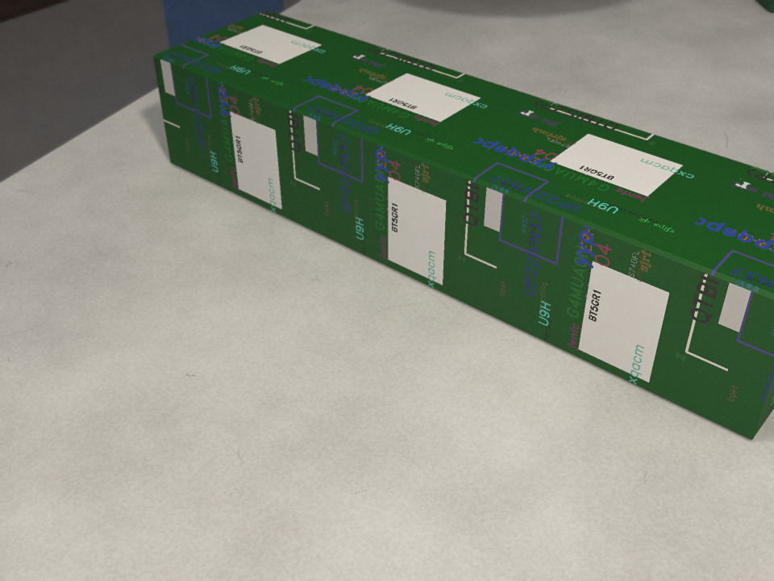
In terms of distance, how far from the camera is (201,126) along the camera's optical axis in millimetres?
264

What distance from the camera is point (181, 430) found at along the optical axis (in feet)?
0.64

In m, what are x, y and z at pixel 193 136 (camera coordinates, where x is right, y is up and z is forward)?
(-0.057, 0.045, 0.269)

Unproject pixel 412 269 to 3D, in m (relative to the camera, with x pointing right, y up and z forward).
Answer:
(0.006, 0.005, 0.234)

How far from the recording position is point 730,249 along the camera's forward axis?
0.18 meters

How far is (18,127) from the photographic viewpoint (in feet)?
7.41

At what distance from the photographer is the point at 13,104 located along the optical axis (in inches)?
93.07

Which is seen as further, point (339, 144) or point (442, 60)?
point (442, 60)

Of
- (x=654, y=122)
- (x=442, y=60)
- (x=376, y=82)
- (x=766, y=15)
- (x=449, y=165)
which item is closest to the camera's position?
(x=449, y=165)

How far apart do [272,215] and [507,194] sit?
8.3 cm

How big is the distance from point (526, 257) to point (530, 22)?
0.20 m

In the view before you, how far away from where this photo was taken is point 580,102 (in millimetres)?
319

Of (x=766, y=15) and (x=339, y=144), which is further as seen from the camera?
(x=766, y=15)

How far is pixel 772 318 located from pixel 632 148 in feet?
0.20

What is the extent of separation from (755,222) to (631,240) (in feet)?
0.09

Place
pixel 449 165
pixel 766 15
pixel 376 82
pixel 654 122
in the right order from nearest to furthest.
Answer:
1. pixel 449 165
2. pixel 376 82
3. pixel 654 122
4. pixel 766 15

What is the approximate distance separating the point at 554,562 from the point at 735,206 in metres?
0.09

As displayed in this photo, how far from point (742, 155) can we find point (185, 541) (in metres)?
0.21

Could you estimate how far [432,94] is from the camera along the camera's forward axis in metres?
0.24

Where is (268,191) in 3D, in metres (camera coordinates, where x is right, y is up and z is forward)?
(-0.033, 0.028, 0.258)

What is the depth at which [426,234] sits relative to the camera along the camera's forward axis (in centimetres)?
22.5

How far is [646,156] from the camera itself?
214 millimetres

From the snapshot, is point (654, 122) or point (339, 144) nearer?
point (339, 144)
